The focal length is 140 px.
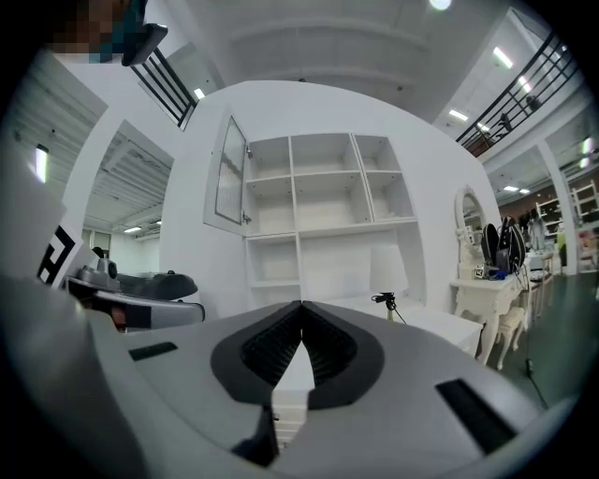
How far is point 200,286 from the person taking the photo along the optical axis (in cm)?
100.2

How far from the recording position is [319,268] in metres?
0.949

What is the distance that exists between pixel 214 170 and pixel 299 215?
63.1 cm

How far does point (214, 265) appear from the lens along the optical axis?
102.5cm

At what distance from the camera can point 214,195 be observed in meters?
0.499

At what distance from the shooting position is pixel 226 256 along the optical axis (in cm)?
103.1

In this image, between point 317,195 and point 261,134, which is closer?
point 317,195

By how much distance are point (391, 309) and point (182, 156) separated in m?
2.326

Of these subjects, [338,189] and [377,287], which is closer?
[377,287]

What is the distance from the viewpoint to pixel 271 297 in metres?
0.938

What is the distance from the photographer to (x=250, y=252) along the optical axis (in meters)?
0.760

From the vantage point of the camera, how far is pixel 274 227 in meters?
1.003

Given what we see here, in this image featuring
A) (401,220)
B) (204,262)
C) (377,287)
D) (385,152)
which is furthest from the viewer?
(204,262)

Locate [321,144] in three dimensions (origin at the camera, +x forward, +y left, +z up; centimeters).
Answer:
(93.5, -15.1, 67.5)

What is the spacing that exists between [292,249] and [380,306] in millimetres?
712

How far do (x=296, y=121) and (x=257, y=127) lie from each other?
0.395 metres

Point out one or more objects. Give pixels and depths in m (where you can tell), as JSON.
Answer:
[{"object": "mirror", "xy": [471, 214]}, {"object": "lamp", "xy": [385, 274], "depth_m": 0.495}]

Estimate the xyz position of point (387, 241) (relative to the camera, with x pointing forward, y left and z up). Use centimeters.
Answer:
(94.9, -64.1, -4.4)
